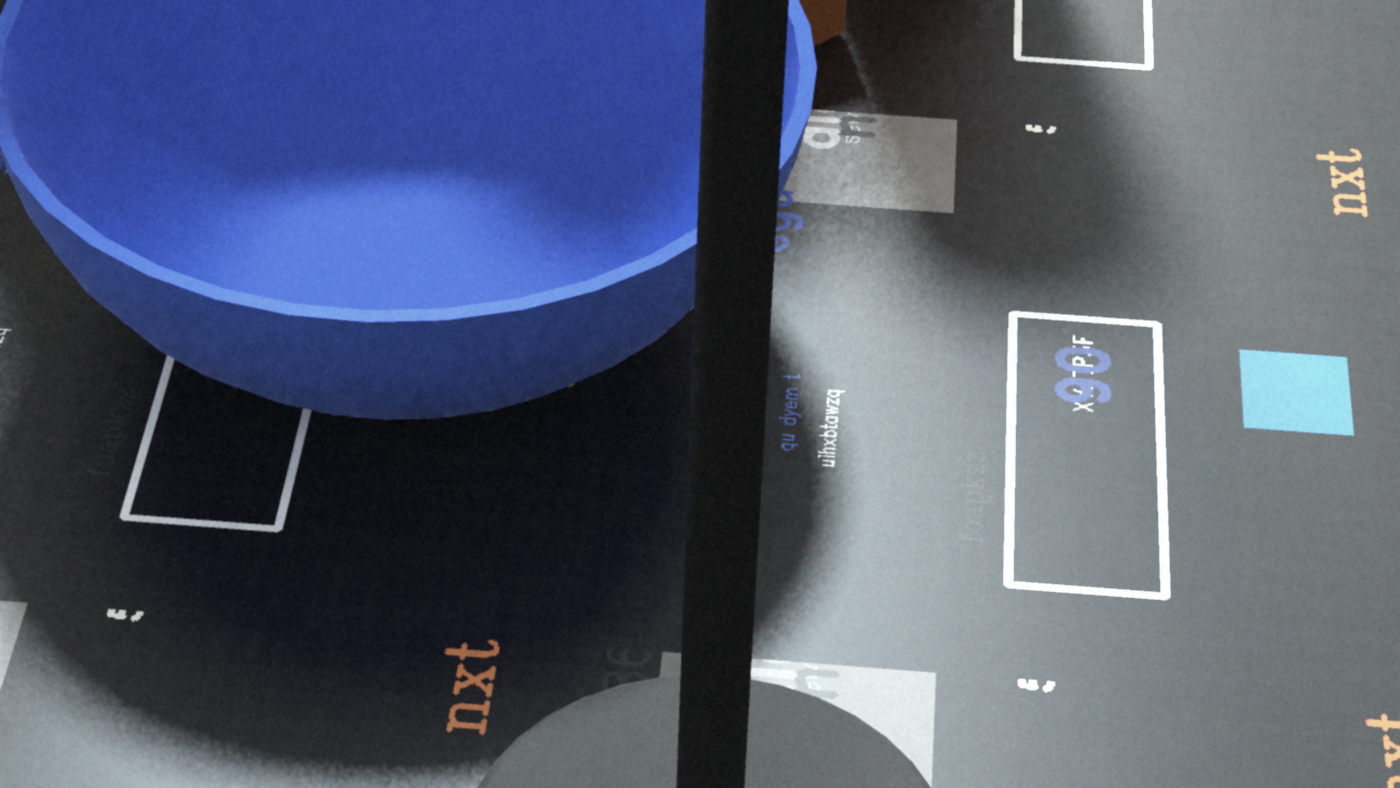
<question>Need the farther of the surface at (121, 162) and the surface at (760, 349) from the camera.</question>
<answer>The surface at (121, 162).</answer>
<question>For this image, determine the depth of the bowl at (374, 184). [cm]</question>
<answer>~68.3 centimetres.</answer>
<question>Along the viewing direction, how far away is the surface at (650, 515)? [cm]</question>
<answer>~62.1 centimetres.</answer>
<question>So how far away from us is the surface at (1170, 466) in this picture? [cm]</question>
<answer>~63.5 centimetres.</answer>
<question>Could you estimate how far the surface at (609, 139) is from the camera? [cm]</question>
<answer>~68.4 centimetres.</answer>
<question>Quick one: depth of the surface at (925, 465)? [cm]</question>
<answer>~63.3 centimetres.</answer>
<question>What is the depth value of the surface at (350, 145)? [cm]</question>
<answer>~69.0 centimetres.</answer>
